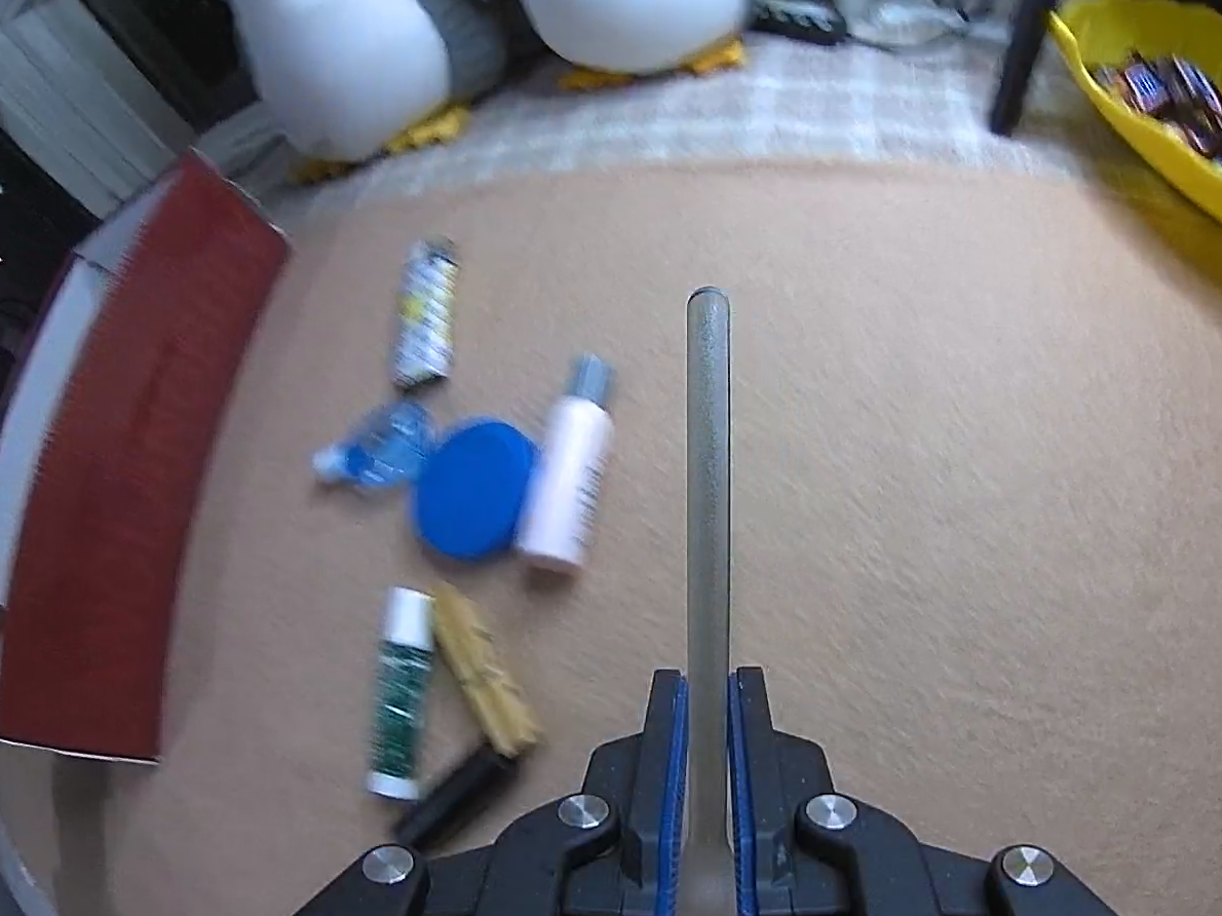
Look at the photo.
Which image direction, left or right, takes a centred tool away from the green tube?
right
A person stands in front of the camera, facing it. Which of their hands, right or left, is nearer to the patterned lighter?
right
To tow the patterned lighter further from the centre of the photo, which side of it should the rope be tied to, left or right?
left
